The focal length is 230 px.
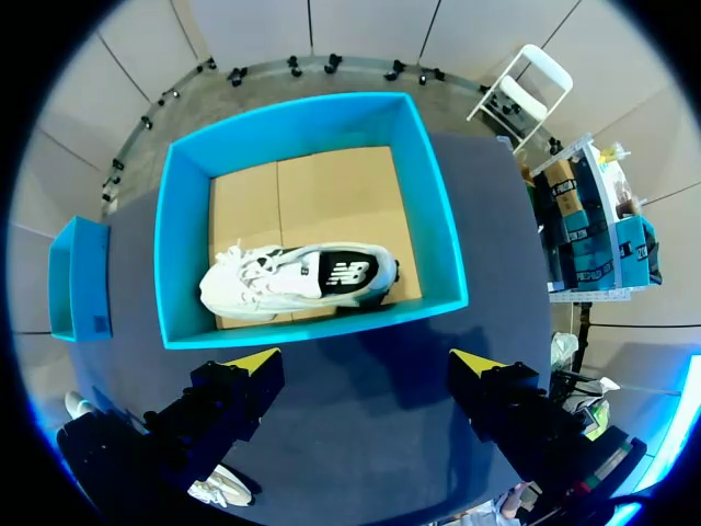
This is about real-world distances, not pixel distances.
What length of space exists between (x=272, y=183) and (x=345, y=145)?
147mm

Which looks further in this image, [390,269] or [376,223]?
[376,223]

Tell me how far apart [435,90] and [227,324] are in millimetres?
1997

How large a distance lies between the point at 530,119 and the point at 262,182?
2.468 metres

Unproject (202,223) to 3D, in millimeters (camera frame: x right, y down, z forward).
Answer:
(-287, -82, 324)

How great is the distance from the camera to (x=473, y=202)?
0.402 m

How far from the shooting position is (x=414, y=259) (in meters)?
0.375

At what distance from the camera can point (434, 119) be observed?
1315 millimetres

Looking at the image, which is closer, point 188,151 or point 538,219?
point 188,151

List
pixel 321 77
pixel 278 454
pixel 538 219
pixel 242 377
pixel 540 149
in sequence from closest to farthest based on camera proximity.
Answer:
1. pixel 242 377
2. pixel 278 454
3. pixel 538 219
4. pixel 321 77
5. pixel 540 149

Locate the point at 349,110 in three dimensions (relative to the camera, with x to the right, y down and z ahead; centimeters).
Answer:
(-2.4, -23.2, 27.7)

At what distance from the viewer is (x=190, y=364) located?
31.9 cm

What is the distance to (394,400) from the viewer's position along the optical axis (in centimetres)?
34.9

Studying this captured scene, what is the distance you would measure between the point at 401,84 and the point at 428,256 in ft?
5.708

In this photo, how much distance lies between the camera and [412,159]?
0.303m

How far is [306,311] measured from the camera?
1.145 ft

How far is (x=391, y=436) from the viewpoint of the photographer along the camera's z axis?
0.340 metres

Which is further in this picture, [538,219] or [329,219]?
[538,219]

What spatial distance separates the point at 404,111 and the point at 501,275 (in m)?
0.337

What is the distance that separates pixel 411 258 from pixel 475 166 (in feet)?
0.843

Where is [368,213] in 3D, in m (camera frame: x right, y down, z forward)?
(0.004, -0.094, 0.376)

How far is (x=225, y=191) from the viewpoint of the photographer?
1.157 ft

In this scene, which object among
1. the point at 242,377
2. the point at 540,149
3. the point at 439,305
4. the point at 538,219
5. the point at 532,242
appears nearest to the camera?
the point at 242,377
